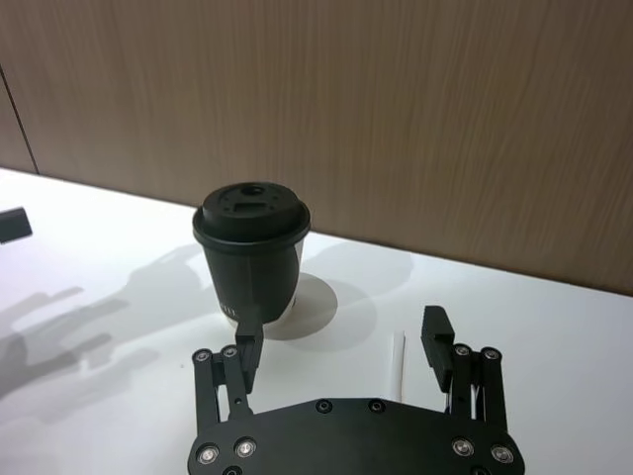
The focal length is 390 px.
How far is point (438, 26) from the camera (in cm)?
32.8
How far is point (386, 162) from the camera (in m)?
0.401
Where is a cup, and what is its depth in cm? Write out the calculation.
Pixel: (251, 227)
Opposite edges: (203, 246), (299, 256)
Span in the image = √((299 − 203)² + (256 − 246)²) = 97 px
Real span ≈ 7.1 cm
Distance = focal length × real span / span in the image = 390 × 7.1 / 97 = 28.5 cm
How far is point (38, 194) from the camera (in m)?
0.549
